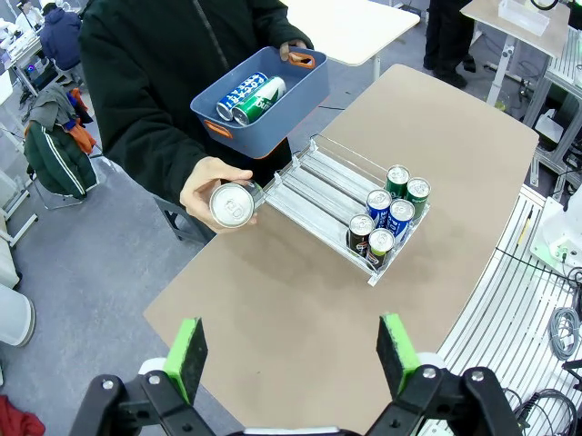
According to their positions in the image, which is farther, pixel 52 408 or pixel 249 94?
pixel 52 408

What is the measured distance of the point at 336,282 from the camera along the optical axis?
2.401ft

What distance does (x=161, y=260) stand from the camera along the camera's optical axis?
1.834 m

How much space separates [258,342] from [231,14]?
0.767m

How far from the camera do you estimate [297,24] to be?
1336mm

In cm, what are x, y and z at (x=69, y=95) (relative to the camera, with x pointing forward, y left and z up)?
(177.9, 154.8, 86.3)

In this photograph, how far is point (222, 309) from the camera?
736 millimetres

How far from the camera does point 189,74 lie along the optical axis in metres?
0.668

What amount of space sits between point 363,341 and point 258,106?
0.545 meters

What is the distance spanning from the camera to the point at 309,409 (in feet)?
1.974

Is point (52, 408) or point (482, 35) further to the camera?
point (482, 35)

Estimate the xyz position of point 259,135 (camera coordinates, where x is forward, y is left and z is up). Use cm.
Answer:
(58.5, 6.1, 15.5)

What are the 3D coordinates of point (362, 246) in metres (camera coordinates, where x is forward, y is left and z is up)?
(0.682, -0.148, -0.056)

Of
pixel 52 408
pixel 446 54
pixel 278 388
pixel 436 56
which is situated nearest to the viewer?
pixel 278 388

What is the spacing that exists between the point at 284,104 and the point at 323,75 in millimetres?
125

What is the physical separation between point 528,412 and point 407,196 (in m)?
0.672

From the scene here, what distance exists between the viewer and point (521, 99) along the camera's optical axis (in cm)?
214.0

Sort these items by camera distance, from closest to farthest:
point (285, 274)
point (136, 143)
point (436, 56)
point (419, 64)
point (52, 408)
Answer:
1. point (136, 143)
2. point (285, 274)
3. point (52, 408)
4. point (436, 56)
5. point (419, 64)

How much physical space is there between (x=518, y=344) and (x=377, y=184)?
1.975 feet

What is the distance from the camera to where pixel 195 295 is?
0.761m

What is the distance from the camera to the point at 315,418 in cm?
59.0

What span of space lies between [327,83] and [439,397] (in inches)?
26.40

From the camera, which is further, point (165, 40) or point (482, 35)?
point (482, 35)
